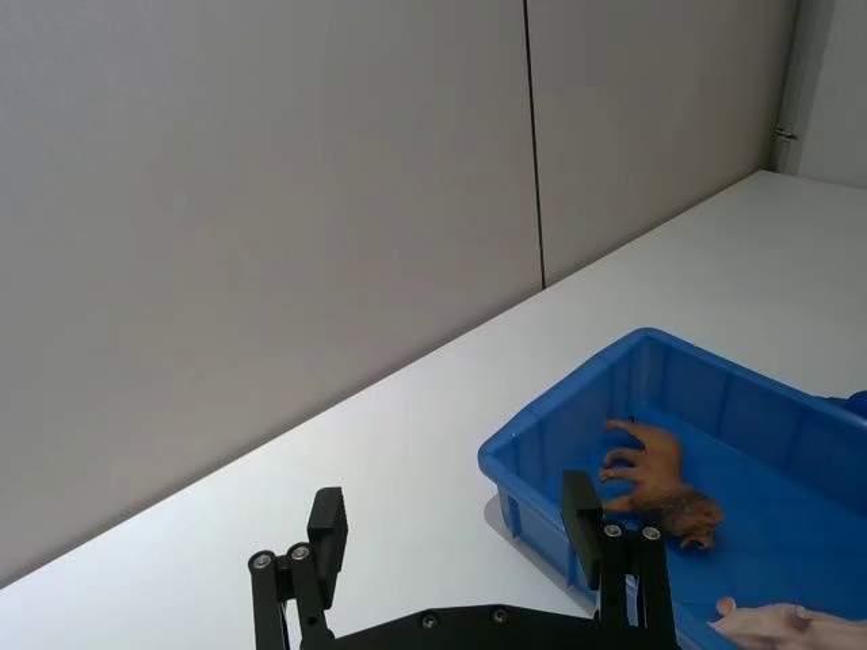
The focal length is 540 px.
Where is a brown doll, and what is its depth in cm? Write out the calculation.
Position in the image: (660, 497)
Opposite edges: (605, 455), (720, 513)
Apparent size = √((720 − 605)² + (513 − 455)²) = 129 px
True size ≈ 8.2 cm
Distance from the camera = focal length × true size / apparent size = 540 × 8.2 / 129 = 34.3 cm
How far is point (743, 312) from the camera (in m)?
0.506
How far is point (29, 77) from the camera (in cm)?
28.7
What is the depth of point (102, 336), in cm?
35.6
